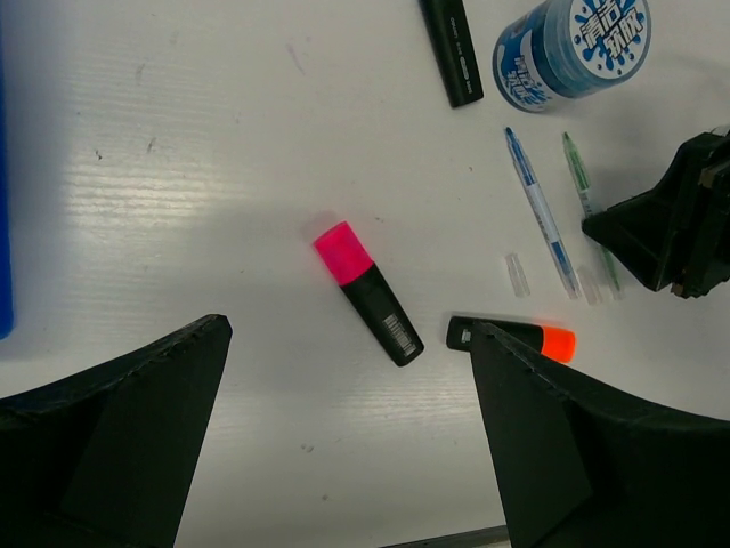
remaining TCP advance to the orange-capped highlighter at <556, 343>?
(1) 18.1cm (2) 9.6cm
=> 2
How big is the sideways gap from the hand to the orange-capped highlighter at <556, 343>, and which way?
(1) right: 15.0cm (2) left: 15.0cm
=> 1
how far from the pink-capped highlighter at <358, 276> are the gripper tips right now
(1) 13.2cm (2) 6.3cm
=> 1
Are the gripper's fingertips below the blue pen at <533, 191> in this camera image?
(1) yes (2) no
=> 1
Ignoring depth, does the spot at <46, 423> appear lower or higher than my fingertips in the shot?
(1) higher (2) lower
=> 2
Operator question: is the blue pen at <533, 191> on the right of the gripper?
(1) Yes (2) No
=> 1
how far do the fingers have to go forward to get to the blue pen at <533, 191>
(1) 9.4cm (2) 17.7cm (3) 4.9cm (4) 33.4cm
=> 2
